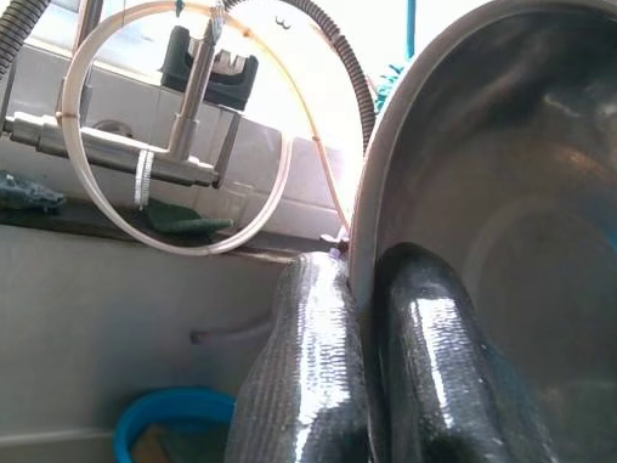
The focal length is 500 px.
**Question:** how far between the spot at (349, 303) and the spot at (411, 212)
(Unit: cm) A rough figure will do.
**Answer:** 5 cm

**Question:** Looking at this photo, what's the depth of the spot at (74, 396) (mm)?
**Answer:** 464 mm

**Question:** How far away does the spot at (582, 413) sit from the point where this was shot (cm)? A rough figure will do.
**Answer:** 13 cm

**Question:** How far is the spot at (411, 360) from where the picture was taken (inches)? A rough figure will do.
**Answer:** 2 in

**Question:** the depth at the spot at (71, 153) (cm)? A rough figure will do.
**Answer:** 39 cm

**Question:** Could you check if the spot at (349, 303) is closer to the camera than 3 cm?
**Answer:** nope

